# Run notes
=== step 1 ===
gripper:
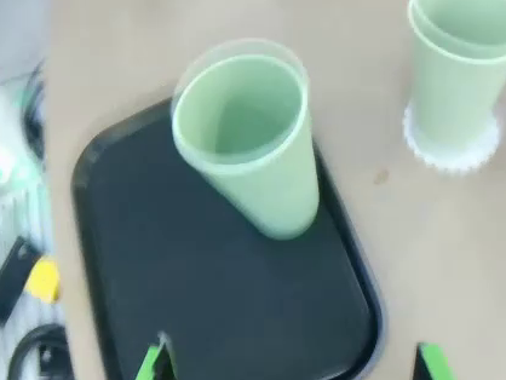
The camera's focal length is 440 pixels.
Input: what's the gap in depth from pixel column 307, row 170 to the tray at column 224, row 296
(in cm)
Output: Something like 7.7 cm.
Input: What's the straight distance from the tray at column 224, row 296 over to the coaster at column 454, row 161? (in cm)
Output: roughly 25.1 cm
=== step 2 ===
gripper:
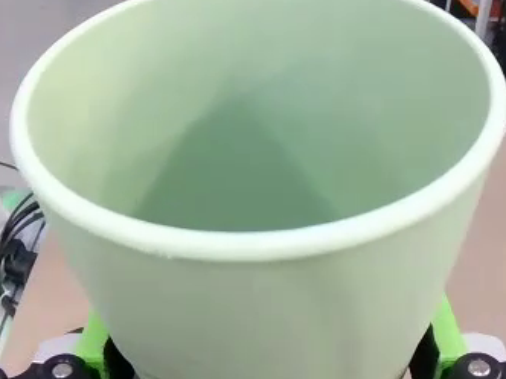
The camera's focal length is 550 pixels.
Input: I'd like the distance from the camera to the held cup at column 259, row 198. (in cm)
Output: About 14.3 cm.
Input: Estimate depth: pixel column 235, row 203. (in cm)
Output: 14.2 cm, roughly.
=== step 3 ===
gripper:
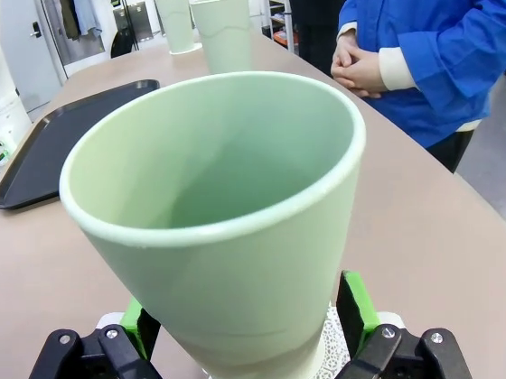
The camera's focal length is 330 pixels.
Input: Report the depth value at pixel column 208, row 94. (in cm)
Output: 11.2 cm, roughly.
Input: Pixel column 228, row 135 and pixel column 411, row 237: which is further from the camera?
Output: Pixel column 411, row 237, by depth.
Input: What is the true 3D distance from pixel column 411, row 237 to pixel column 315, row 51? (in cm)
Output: I'd say 225.0 cm.
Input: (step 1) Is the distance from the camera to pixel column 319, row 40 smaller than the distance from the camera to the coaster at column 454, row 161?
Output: No
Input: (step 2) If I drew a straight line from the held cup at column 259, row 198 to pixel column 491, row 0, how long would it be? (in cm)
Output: Just about 283.2 cm.
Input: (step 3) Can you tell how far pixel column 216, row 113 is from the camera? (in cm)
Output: I'd say 11.6 cm.
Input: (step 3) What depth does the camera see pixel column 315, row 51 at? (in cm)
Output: The depth is 221.6 cm.
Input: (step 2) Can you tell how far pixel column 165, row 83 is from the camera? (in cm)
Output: Roughly 11.7 cm.
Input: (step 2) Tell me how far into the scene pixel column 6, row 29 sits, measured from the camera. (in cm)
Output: Depth: 301.2 cm.
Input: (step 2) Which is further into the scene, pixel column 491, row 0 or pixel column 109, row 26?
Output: Pixel column 491, row 0 is the more distant one.
